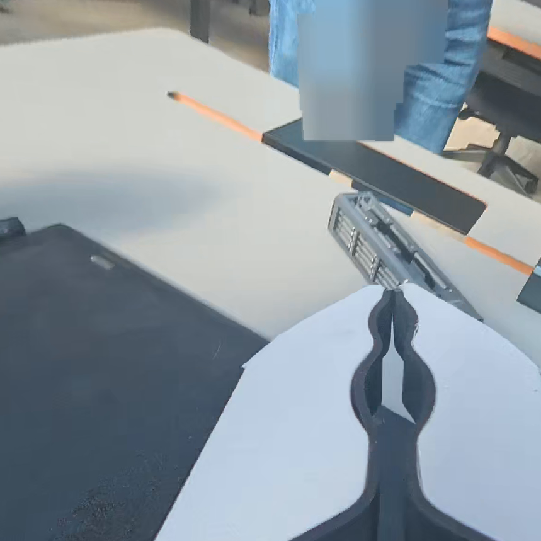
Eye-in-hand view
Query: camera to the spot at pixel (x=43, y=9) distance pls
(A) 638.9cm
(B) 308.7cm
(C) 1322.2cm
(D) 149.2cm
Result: B
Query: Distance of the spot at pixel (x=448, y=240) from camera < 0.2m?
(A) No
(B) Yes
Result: A
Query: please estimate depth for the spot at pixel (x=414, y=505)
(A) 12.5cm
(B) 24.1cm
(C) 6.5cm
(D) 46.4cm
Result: C
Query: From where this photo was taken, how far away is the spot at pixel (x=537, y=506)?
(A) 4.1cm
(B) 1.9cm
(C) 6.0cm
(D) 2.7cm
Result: C
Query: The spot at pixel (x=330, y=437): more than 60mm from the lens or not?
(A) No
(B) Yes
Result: B
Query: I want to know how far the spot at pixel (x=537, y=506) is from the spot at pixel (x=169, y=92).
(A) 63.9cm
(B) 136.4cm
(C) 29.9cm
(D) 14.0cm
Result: A
